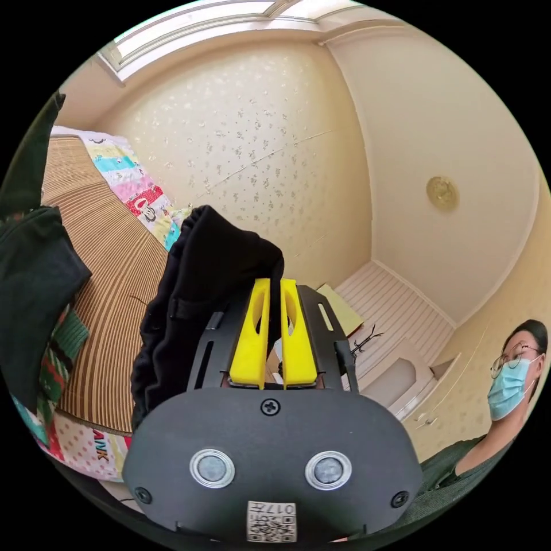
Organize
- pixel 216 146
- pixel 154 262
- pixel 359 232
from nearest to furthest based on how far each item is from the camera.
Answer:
pixel 154 262
pixel 216 146
pixel 359 232

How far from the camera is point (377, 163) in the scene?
66.97 inches

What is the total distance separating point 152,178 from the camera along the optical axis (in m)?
1.07

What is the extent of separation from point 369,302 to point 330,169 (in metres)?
2.35

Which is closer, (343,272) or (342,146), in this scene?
(342,146)

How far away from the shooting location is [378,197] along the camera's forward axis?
2.11 metres

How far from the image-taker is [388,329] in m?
2.33

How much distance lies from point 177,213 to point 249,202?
2.564ft

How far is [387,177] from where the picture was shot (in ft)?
5.65

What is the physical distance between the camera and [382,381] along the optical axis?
1.89 metres

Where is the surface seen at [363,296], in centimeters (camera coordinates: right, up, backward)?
(163.3, -31.2, -287.0)

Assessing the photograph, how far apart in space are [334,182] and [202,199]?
1.66m

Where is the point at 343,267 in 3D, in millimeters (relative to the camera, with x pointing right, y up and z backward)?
(1249, 240, -2958)

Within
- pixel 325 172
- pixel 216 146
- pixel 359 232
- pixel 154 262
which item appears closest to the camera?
pixel 154 262

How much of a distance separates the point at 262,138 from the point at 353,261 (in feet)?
8.54

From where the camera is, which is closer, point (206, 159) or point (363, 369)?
point (206, 159)

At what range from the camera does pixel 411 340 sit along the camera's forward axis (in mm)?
2058

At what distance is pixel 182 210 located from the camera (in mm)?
1258

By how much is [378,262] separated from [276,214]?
2.55 m

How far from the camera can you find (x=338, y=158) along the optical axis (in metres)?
1.67

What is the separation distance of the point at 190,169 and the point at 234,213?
0.68 m

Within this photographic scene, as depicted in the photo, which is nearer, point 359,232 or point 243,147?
point 243,147

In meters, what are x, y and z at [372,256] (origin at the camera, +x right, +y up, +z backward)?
(2.049, 0.523, -3.173)
